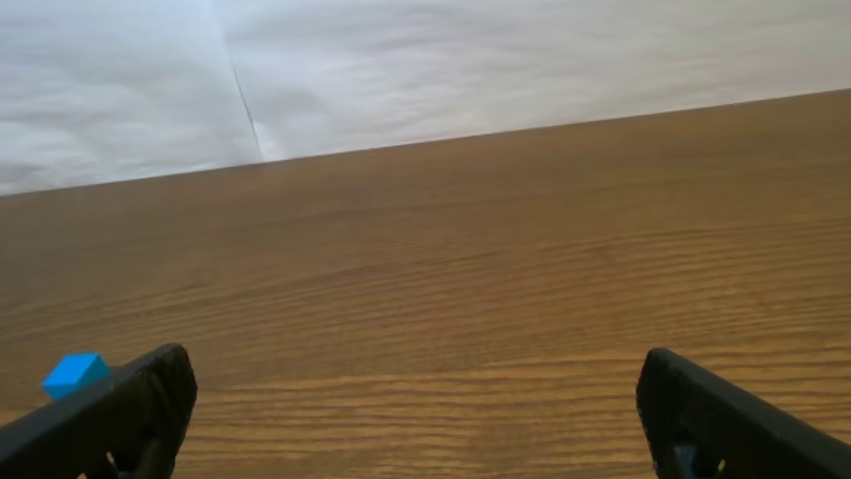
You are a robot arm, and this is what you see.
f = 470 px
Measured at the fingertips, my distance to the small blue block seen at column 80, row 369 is 325 mm.
